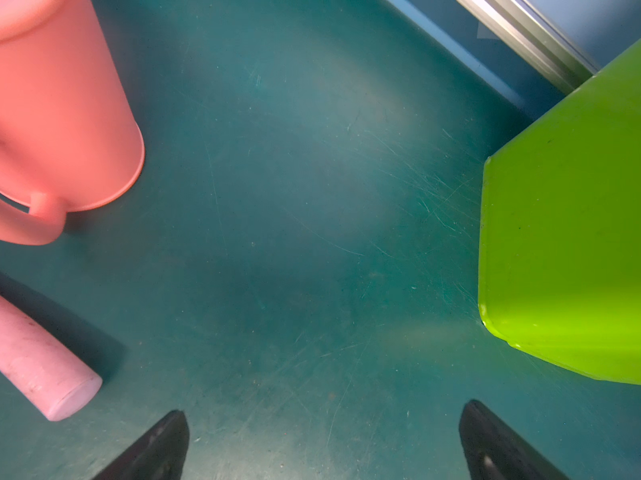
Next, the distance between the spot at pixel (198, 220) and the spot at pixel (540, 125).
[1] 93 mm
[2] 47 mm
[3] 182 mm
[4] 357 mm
4

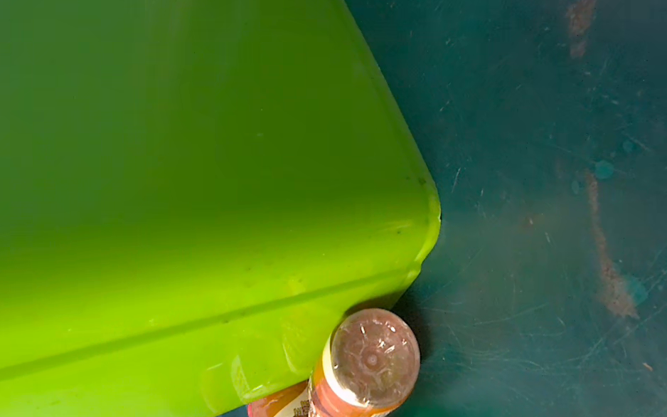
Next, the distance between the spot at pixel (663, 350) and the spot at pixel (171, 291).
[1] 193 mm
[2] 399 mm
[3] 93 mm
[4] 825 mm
1

